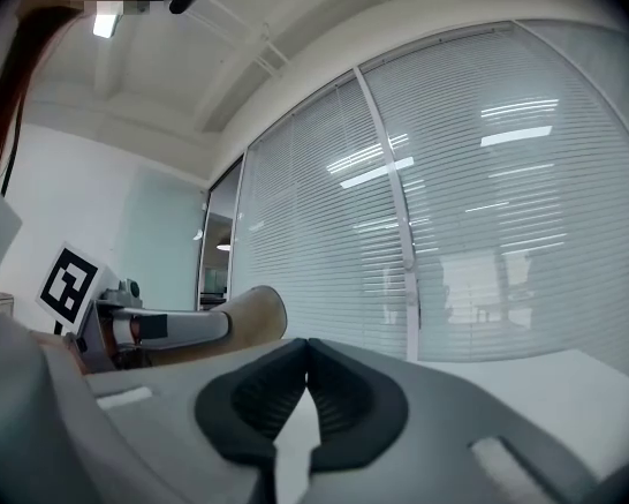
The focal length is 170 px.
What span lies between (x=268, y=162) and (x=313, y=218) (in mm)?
743

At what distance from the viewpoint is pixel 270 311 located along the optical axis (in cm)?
19.5

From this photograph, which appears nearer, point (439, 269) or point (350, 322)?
point (439, 269)

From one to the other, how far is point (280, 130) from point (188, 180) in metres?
1.566

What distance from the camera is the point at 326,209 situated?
2.550 feet

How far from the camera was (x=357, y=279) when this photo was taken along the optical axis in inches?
24.51

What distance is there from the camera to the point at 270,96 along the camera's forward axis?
1.434m

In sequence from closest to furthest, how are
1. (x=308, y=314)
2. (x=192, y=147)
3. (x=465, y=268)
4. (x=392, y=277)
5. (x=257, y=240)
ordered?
(x=465, y=268), (x=392, y=277), (x=308, y=314), (x=257, y=240), (x=192, y=147)

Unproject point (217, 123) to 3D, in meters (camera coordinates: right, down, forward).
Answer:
(-1.611, -2.148, 2.266)

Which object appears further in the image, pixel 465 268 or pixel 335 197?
pixel 335 197

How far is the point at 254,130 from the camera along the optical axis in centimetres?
143.5

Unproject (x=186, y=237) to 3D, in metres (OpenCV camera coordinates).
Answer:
(-1.569, -0.183, 1.819)

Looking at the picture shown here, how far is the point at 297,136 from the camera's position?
104.8 cm

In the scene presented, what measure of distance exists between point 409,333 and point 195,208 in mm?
2499

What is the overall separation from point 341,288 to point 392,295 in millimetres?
194

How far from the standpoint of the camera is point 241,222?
50.07 inches

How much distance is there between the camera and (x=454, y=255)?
44.1 centimetres

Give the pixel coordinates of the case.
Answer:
(255, 311)
